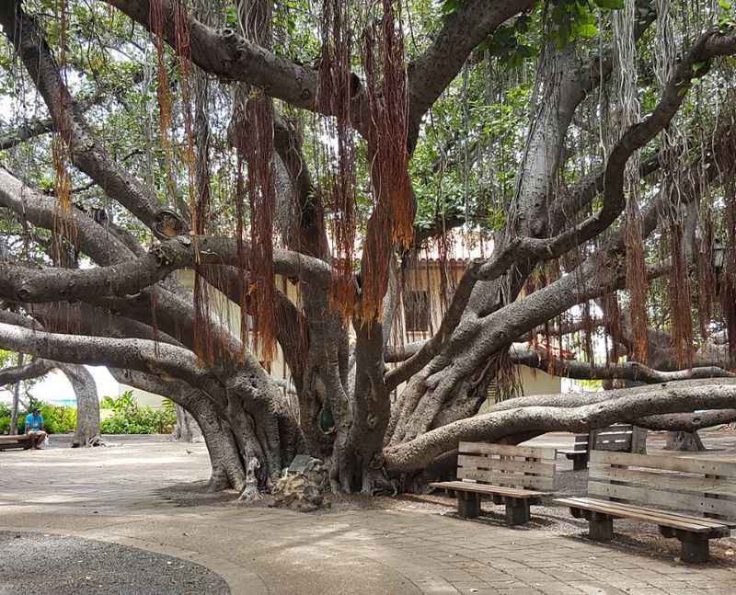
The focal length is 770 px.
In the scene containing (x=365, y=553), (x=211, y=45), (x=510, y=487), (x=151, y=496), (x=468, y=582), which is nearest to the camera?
(x=211, y=45)

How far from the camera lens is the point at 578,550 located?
5375 mm

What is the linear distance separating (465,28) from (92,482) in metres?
8.61

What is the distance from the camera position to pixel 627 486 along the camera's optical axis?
5805 millimetres

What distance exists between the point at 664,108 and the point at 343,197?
1.94 m

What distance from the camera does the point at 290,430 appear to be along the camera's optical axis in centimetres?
884

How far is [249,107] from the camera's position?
4004 millimetres

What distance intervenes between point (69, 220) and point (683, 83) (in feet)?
12.5

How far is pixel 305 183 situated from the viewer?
6938 mm

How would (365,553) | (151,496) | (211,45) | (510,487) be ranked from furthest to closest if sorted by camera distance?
1. (151,496)
2. (510,487)
3. (365,553)
4. (211,45)

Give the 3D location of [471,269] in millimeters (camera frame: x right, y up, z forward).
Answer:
(774, 206, 5758)

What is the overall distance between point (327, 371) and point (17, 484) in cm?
504

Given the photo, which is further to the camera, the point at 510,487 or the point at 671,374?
the point at 671,374

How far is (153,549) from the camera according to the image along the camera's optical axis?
553 centimetres

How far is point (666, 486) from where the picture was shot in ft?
17.7

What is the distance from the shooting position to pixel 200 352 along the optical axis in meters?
6.13

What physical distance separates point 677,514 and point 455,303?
2214 millimetres

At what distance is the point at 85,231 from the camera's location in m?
7.41

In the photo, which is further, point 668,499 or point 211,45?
point 668,499

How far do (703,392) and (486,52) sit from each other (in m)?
3.18

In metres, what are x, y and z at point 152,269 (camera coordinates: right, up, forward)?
(-1.43, 0.18, 5.09)

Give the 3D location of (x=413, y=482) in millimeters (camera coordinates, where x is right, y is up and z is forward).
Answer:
(508, -2062, 8586)

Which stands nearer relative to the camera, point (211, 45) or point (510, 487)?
point (211, 45)
